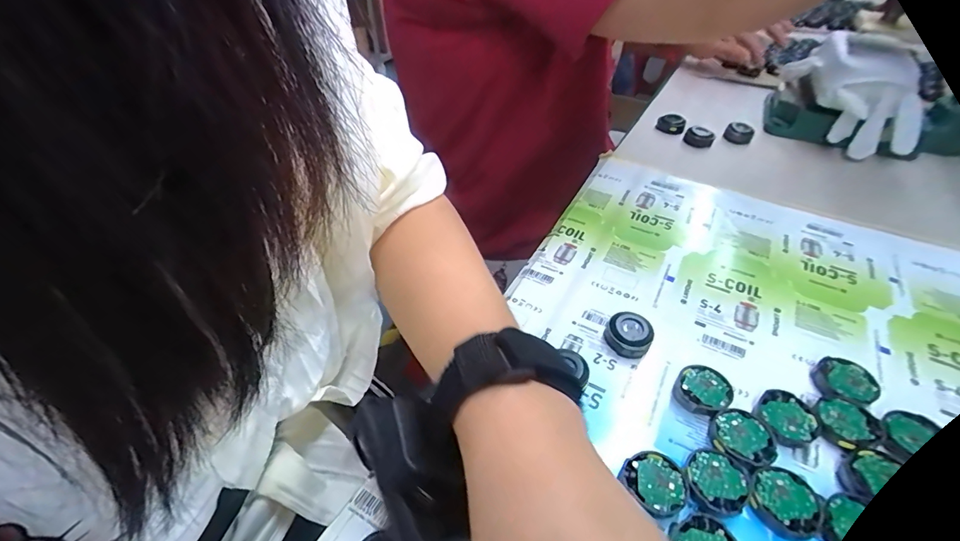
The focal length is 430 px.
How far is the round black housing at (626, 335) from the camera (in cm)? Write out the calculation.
Edges: (603, 335), (654, 335)
Physical size ≈ 3.3 cm
Apparent size = 654 - 603 = 51 px
Distance from the camera = focal length × physical size / apparent size = 430 × 3.3 / 51 = 27.8 cm
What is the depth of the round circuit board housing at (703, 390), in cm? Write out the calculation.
Edges: (672, 390), (733, 390)
Physical size ≈ 3.6 cm
Apparent size = 733 - 672 = 61 px
Distance from the camera = focal length × physical size / apparent size = 430 × 3.6 / 61 = 25.4 cm
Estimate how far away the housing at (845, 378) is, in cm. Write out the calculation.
Edges: (810, 371), (880, 390)
Physical size ≈ 4.3 cm
Apparent size = √((880 - 810)² + (390 - 371)²) = 73 px
Distance from the camera = focal length × physical size / apparent size = 430 × 4.3 / 73 = 25.3 cm
